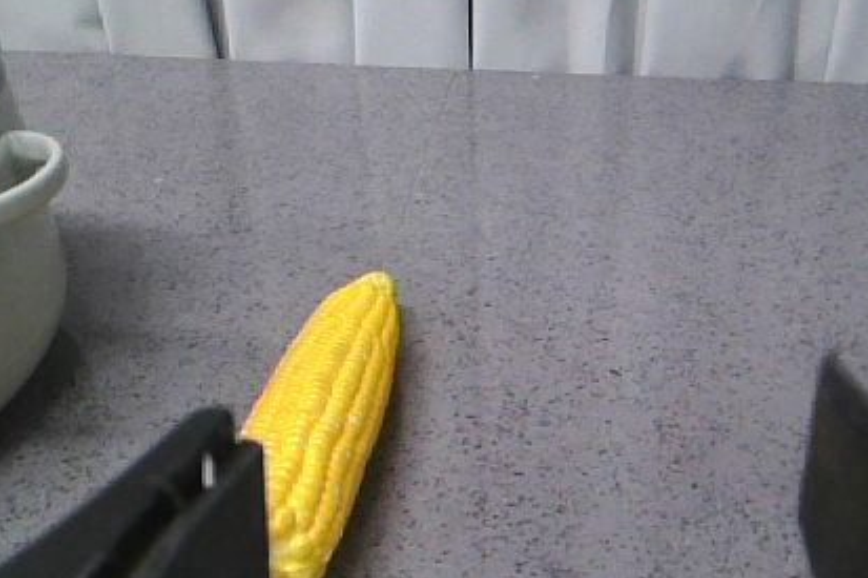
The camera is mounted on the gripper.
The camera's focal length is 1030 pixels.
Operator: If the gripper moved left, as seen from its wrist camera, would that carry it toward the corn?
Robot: Yes.
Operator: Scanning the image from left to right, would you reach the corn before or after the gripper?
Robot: Before.
